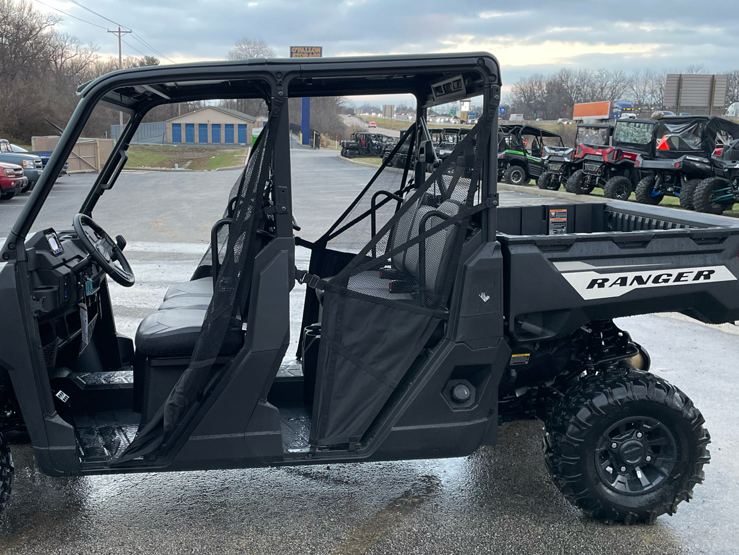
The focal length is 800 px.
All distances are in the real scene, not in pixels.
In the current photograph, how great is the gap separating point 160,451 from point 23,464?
1.45 m

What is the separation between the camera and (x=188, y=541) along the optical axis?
3664mm

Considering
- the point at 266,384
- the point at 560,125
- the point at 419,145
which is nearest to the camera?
the point at 266,384

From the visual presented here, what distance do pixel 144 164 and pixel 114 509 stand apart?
131 ft

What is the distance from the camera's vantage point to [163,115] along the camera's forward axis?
5747 millimetres

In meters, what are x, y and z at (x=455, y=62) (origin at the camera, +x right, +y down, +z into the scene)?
(0.37, -0.93, 3.56)

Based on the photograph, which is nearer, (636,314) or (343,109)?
(636,314)

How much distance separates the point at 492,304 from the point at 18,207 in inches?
760

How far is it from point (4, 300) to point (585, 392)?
269cm

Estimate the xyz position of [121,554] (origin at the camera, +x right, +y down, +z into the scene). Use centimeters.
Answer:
(-113, 126, 352)

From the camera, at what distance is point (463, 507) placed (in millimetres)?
4120

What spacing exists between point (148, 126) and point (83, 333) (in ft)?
6.44

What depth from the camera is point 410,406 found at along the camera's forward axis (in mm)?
3617

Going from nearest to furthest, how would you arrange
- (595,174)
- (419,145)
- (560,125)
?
(419,145)
(595,174)
(560,125)

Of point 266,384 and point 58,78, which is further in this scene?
point 58,78

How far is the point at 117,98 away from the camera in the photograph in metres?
3.89

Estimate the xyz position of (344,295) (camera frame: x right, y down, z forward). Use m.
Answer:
(-0.12, 0.08, 3.59)

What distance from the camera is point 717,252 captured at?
4001 mm

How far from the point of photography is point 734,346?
736 cm

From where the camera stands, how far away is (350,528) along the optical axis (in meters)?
3.85

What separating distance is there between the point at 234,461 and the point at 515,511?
150cm

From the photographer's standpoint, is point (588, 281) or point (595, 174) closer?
point (588, 281)

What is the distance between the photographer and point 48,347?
379cm
